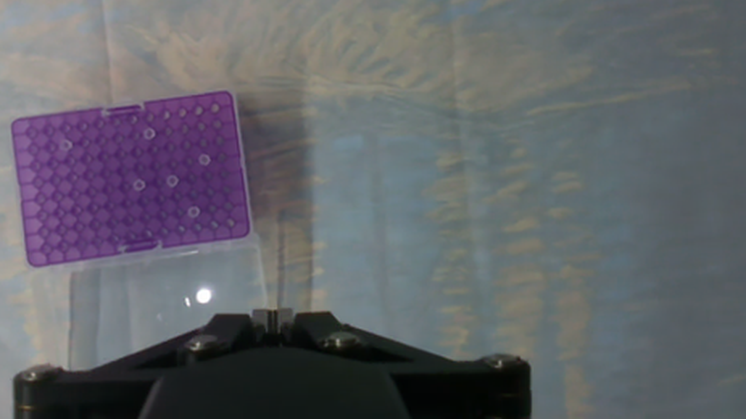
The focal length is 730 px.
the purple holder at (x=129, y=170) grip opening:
0.078 m
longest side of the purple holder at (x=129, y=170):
0.118 m
